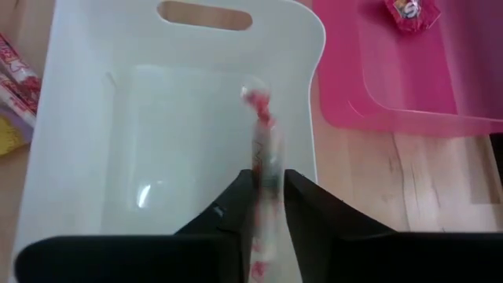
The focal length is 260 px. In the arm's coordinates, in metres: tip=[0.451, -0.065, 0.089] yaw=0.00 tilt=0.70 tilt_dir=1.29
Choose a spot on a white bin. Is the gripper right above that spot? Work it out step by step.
White bin: at (142, 145)
Where the gripper would land: (237, 200)
Gap right in the picture ≈ -0.071 m
Gap up in the picture ≈ 0.036 m
Picture right, in the arm's axes = (cos(yaw), sin(yaw)) = (cos(0.00), sin(0.00)) = (1.000, 0.000)
Picture up, in the arm's axes = (-sin(yaw), cos(yaw)) = (0.000, 1.000)
Move = gap right * picture right + gap up * picture up = -0.071 * (1.000, 0.000) + 0.036 * (0.000, 1.000) = (-0.071, 0.036) m
Target = tip + move = (0.451, -0.065) + (-0.071, 0.036) = (0.380, -0.029) m
Distance to move = sqrt((-0.071)^2 + 0.036^2) = 0.080 m
Lined up (within 0.02 m)? 0.080 >= 0.02, so no
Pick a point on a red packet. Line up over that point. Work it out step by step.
Red packet: at (416, 12)
Where the gripper would land: (237, 200)
Gap right in the picture ≈ 0.186 m
Gap up in the picture ≈ 0.198 m
Picture right, in the arm's axes = (cos(yaw), sin(yaw)) = (cos(0.00), sin(0.00)) = (1.000, 0.000)
Picture up, in the arm's axes = (-sin(yaw), cos(yaw)) = (0.000, 1.000)
Move = gap right * picture right + gap up * picture up = 0.186 * (1.000, 0.000) + 0.198 * (0.000, 1.000) = (0.186, 0.198) m
Target = tip + move = (0.451, -0.065) + (0.186, 0.198) = (0.637, 0.133) m
Distance to move = sqrt(0.186^2 + 0.198^2) = 0.272 m
Lined up before the move (within 0.02 m)? 0.272 >= 0.02, so no
